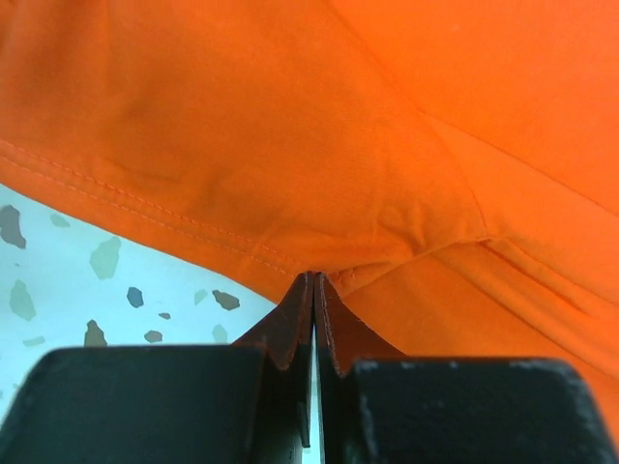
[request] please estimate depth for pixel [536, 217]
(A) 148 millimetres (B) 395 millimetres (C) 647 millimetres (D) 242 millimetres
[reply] (A) 148 millimetres
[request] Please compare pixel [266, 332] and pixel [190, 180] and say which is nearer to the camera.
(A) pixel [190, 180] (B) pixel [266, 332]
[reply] (B) pixel [266, 332]
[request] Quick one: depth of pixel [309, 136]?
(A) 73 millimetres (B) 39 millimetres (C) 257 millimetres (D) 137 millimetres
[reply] (D) 137 millimetres
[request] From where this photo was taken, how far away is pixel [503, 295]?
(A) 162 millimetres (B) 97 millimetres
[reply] (A) 162 millimetres
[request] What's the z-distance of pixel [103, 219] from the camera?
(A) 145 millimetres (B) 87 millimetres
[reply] (A) 145 millimetres
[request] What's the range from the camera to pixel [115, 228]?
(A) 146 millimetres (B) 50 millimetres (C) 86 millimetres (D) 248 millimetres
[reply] (A) 146 millimetres
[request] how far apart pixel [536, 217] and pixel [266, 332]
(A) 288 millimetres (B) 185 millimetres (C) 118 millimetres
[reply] (C) 118 millimetres
